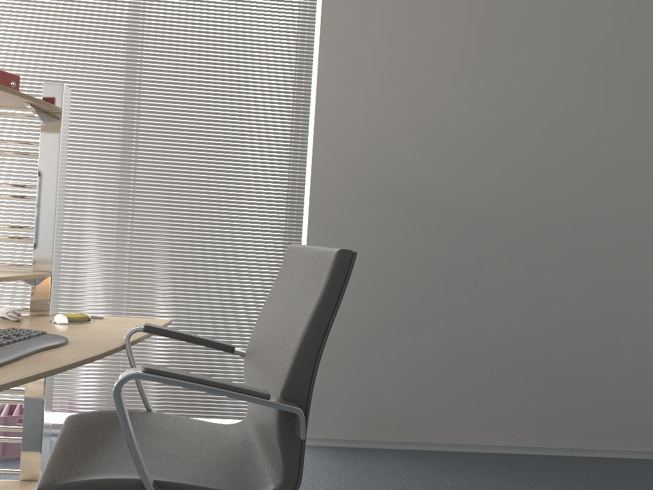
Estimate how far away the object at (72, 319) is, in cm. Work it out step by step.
Edges: (53, 319), (91, 317)
True size: about 13.2 cm
Apparent size = sqrt((91 - 53)^2 + (319 - 317)^2) = 38 px
Focal length: about 570 px
Depth = focal length * true size / apparent size = 570 * 13.2 / 38 = 198.0 cm
